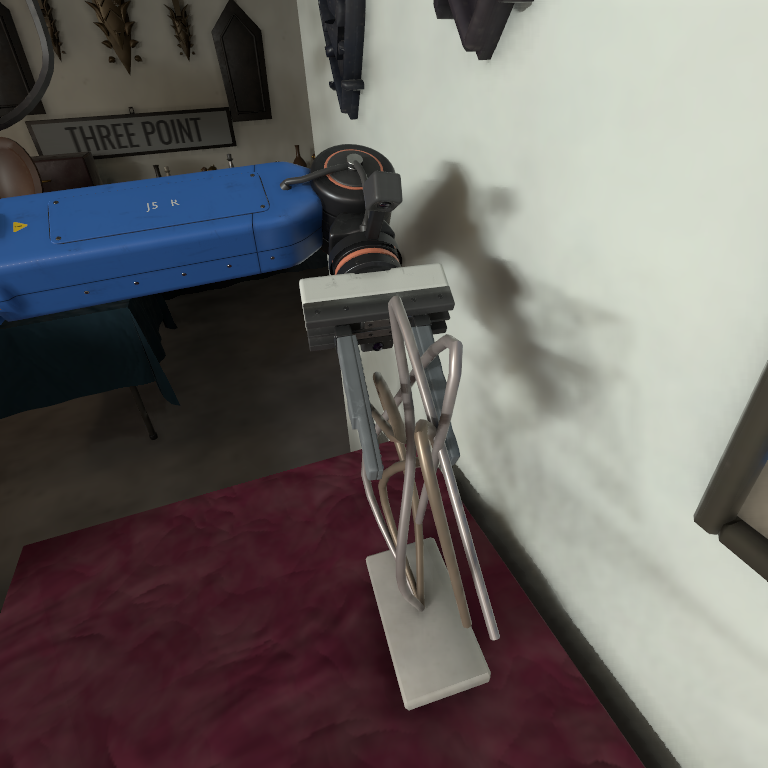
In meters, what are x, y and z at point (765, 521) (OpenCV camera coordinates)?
(0.239, 0.086, 0.289)

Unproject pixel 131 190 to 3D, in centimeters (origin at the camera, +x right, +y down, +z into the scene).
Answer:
(-22.2, -17.0, 40.5)

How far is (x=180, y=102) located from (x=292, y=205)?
3.213 m

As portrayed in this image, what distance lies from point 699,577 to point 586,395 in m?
0.170

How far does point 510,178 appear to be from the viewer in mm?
468

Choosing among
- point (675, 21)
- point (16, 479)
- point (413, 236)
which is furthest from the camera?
point (16, 479)

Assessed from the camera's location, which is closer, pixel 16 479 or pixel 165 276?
pixel 165 276

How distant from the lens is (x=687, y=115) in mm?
288

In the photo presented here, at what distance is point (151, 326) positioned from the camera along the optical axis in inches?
74.92

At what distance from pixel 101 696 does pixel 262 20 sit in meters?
3.534

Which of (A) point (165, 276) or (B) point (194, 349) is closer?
(A) point (165, 276)

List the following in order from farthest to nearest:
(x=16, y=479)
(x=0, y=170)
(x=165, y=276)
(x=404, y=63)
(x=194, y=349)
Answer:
(x=194, y=349) → (x=0, y=170) → (x=16, y=479) → (x=404, y=63) → (x=165, y=276)

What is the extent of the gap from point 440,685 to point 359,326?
1.169 feet

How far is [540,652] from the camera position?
51.2 cm

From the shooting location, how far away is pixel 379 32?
2.210 ft

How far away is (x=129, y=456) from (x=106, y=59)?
240.2cm

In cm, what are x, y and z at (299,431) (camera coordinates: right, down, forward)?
(-36.8, 20.7, 200.1)

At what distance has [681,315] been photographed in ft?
1.065

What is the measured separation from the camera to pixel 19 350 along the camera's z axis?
160.0 centimetres

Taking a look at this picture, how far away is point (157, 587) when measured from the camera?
0.602 metres

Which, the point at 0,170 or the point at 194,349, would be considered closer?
the point at 0,170

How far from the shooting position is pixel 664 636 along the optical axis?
415mm

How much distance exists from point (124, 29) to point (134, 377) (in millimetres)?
2239
